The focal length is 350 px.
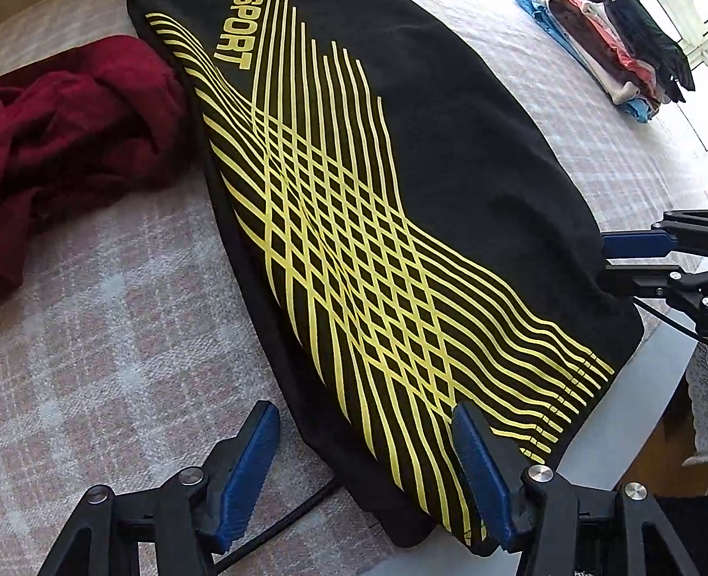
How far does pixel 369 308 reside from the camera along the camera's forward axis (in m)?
0.136

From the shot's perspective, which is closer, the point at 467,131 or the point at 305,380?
the point at 305,380

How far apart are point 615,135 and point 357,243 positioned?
391 millimetres

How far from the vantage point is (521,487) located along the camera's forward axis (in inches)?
2.64

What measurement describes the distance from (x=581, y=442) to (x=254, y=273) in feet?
0.666

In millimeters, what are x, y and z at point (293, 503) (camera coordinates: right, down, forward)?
(-25, 85, 117)

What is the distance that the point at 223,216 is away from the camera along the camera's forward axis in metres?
0.129

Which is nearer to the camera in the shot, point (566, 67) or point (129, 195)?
point (129, 195)

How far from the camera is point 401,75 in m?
0.181

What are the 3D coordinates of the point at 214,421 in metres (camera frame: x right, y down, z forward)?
(-0.056, 0.052, 0.121)

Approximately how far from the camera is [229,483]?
6.9cm

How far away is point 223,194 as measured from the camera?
127mm

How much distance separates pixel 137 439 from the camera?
0.109 meters

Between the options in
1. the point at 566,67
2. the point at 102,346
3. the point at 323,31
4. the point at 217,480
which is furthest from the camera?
the point at 566,67

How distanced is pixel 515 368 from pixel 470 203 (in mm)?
86

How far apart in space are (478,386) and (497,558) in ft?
0.318

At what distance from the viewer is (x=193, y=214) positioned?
5.68 inches

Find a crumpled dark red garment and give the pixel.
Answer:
(30,158)

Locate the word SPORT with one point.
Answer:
(240, 31)
